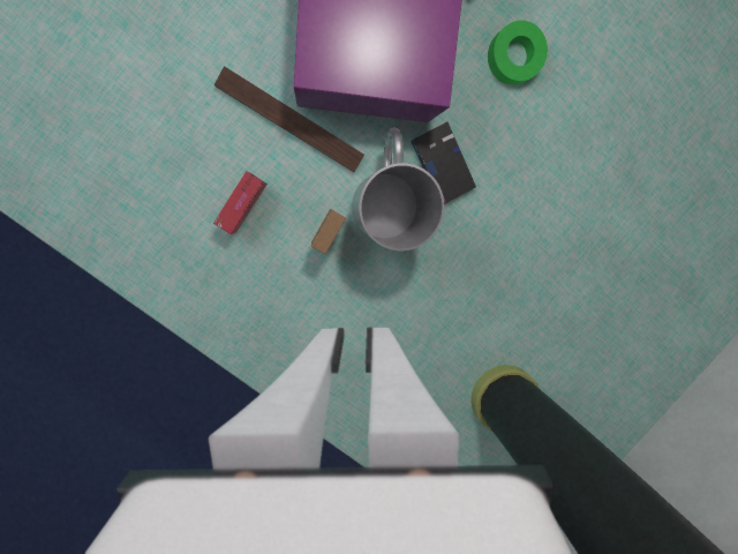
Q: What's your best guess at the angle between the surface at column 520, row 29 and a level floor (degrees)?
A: Approximately 1 degree
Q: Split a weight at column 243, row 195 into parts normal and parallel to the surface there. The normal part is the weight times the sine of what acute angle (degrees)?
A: Approximately 90 degrees
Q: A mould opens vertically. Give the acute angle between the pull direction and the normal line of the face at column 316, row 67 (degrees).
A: Approximately 0 degrees
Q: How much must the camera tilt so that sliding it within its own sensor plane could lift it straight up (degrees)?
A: Approximately 78 degrees
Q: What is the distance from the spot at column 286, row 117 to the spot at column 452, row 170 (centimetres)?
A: Approximately 20.0 cm
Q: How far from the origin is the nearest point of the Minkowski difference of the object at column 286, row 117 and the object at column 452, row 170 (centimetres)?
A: Approximately 5.8 cm
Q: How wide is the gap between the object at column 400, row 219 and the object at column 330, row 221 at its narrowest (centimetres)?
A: Approximately 1.1 cm
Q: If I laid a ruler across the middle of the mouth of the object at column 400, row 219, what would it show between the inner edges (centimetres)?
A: Approximately 7.9 cm
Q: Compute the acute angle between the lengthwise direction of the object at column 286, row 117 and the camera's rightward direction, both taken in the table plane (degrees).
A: Approximately 31 degrees
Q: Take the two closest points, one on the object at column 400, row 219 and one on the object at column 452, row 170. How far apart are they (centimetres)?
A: Approximately 2.2 cm
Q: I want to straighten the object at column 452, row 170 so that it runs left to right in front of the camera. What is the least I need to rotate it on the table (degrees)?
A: Approximately 63 degrees
